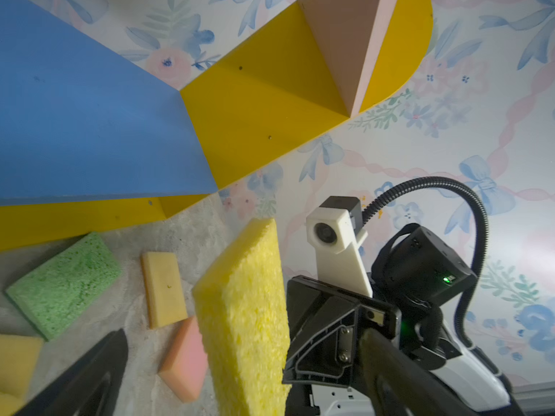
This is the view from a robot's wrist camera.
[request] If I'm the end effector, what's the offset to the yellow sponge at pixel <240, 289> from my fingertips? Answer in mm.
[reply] Left: 0 millimeters, then up: 10 millimeters, then forward: 16 millimeters.
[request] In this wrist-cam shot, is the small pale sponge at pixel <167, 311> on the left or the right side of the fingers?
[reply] Left.
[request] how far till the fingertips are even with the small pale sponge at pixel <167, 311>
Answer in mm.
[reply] 229 millimeters.
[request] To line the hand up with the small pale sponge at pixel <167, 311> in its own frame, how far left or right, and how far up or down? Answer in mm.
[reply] Left: 122 millimeters, then down: 243 millimeters.
